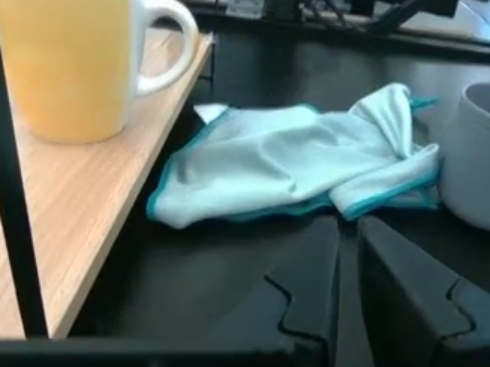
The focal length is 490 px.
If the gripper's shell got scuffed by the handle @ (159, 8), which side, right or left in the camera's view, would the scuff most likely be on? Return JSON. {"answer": "left"}
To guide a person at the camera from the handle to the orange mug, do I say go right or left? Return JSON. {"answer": "left"}
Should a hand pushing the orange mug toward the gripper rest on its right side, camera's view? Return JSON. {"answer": "no"}
